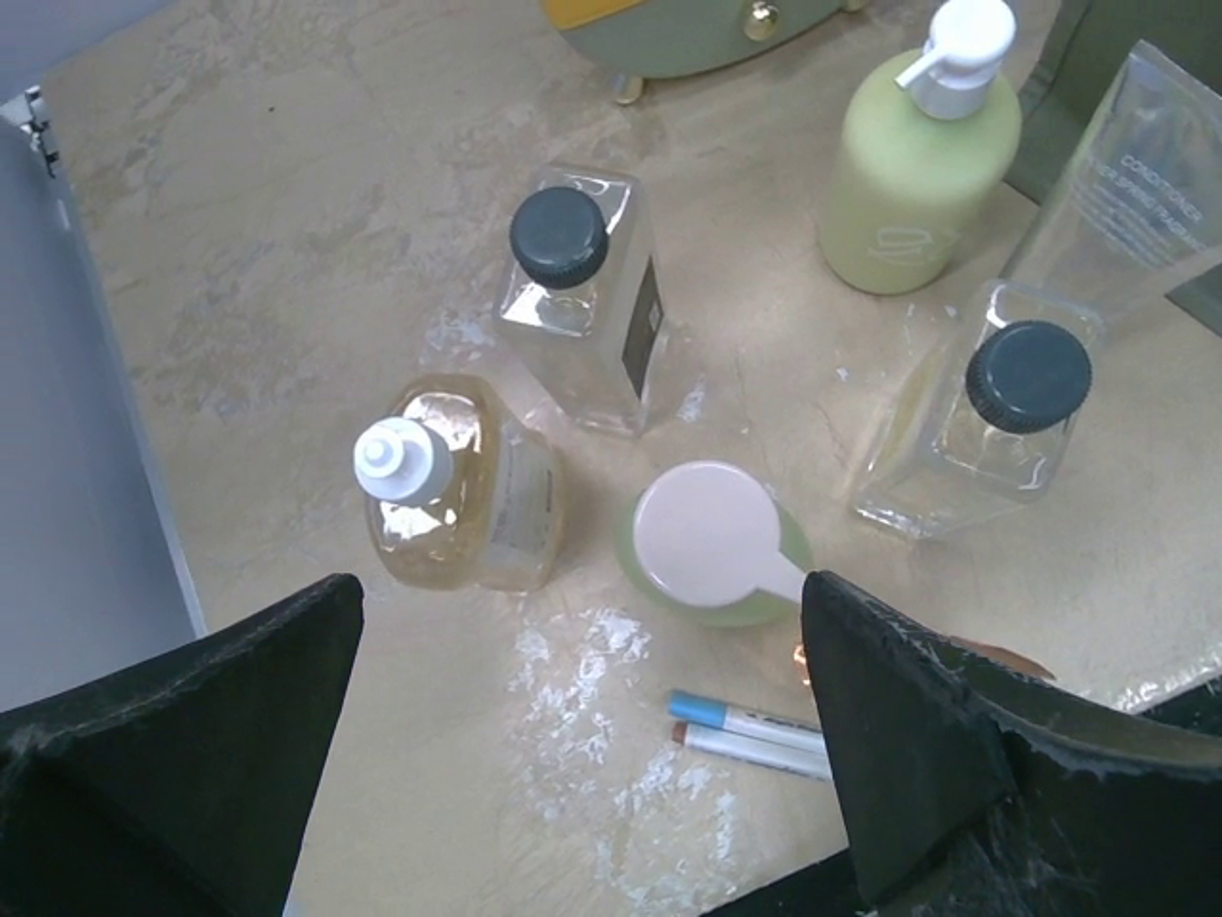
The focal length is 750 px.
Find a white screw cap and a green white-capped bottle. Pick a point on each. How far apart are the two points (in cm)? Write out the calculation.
White screw cap: at (398, 461), depth ≈ 25.0 cm
Green white-capped bottle: at (711, 547), depth ≈ 23.8 cm
Gap in the image plane ≈ 10.7 cm
Depth gap = 25.0 − 23.8 = 1.2 cm
Total distance = √(gap in the image plane² + depth gap²) = √(10.7² + 1.2²) = 10.8 cm
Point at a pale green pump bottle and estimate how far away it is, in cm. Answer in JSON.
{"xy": [913, 165], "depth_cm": 31.9}
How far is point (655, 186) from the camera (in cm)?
46.4
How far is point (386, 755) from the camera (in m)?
0.42
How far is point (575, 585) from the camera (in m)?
0.42
